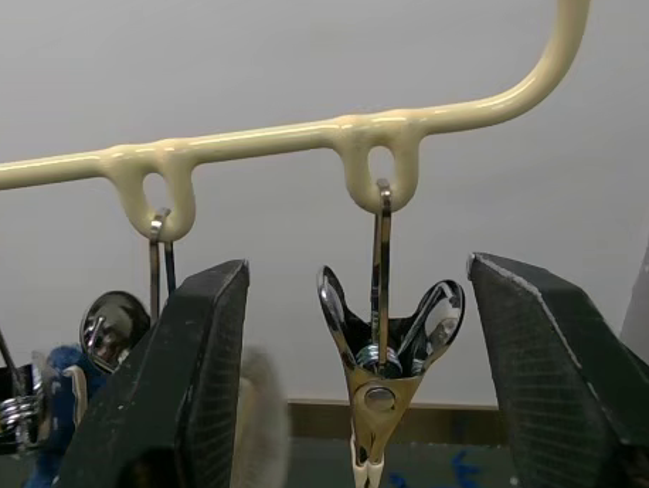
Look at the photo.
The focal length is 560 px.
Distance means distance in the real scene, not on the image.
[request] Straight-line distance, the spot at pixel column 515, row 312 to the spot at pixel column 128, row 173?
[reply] 3.5 inches
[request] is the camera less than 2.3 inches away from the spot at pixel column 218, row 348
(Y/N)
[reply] N
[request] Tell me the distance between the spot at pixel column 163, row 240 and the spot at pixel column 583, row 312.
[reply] 4.4 inches
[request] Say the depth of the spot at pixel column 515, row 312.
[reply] 3.5 inches
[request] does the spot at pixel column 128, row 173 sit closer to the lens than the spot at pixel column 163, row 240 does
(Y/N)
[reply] Y
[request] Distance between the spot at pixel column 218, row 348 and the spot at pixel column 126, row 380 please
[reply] 0.5 inches
